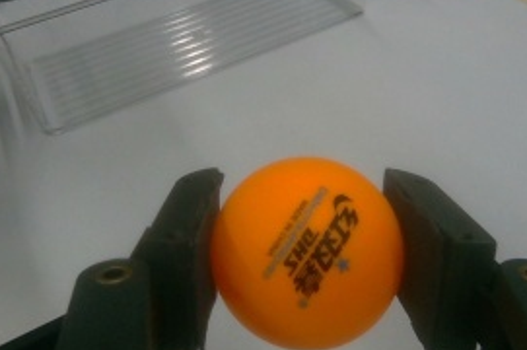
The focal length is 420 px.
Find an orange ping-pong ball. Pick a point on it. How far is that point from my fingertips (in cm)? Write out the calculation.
Where the fingertips would meet: at (297, 197), depth ≈ 11.2 cm
Orange ping-pong ball: at (306, 245), depth ≈ 7.5 cm
Forward = object depth - fingertip depth = 7.5 - 11.2 = -3.7 cm
Right of the fingertips ≈ -0.1 cm
Down from the fingertips ≈ 0.6 cm
Straight-line distance = √(forward² + right² + down²) = √((-3.7)² + (-0.1)² + 0.6²) = 3.7 cm
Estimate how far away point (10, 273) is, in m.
0.205
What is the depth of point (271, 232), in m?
0.076
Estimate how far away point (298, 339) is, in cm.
7.4
